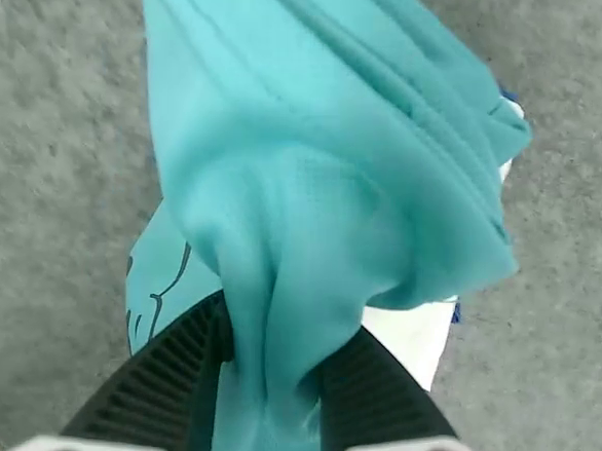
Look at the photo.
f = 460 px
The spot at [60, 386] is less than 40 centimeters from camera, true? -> Yes
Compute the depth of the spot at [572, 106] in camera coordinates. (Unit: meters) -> 0.298 meters or so.
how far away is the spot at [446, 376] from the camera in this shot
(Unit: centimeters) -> About 32.3 centimeters.
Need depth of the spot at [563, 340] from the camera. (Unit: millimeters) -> The camera is 341 millimeters from the spot at [563, 340].
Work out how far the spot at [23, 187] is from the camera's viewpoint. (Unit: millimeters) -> I'd say 232 millimeters.
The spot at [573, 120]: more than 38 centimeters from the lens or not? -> No
